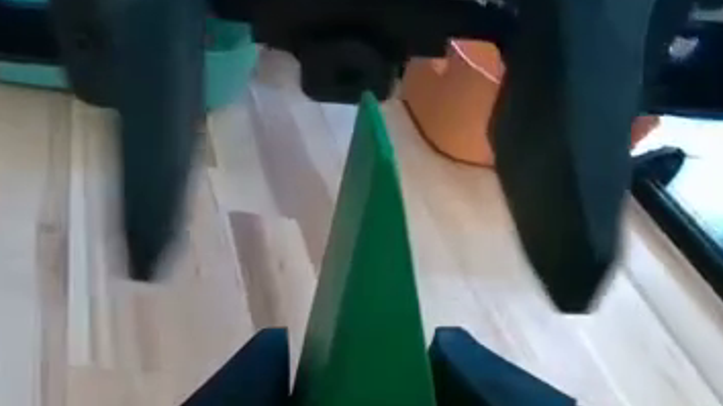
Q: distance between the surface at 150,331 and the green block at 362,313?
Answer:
about 9.3 in
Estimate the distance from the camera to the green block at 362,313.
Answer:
about 3.2 in
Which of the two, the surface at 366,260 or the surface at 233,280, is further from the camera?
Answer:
the surface at 233,280
